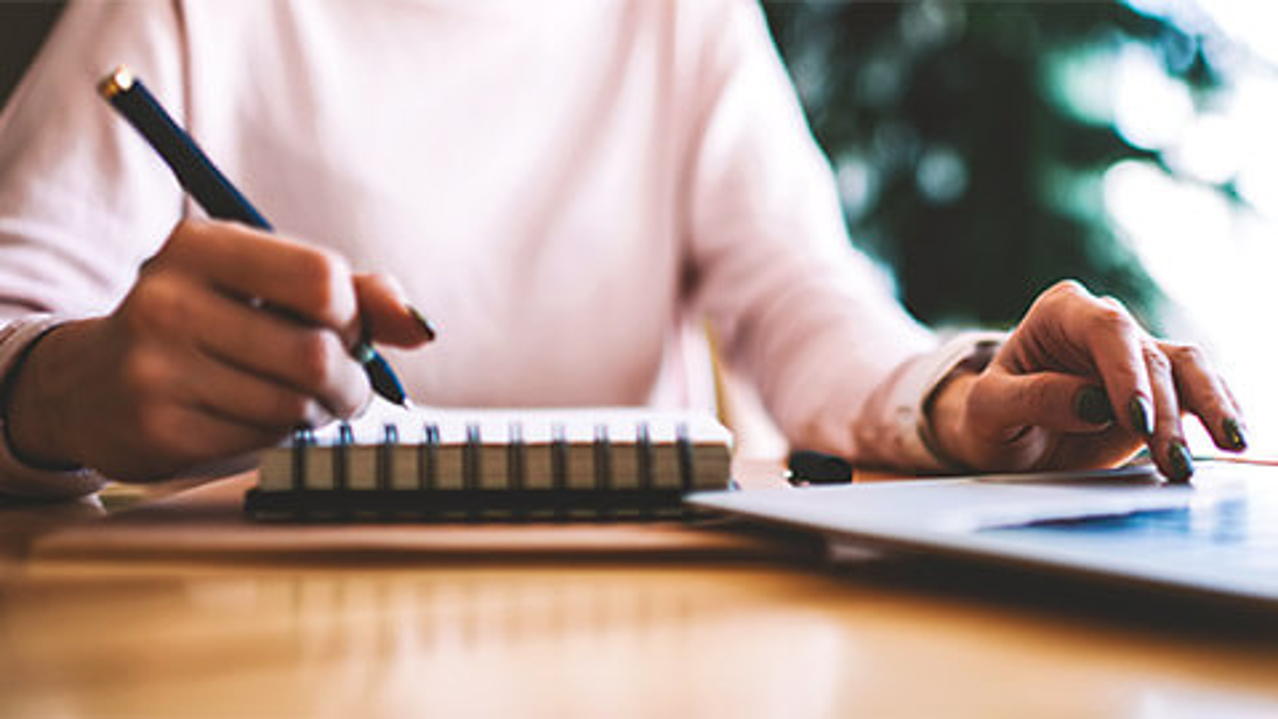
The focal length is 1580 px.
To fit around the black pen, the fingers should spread 1 centimetre.
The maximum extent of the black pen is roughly 14 centimetres.
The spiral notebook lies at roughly 45 centimetres from the camera.
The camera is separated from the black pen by 51 centimetres.
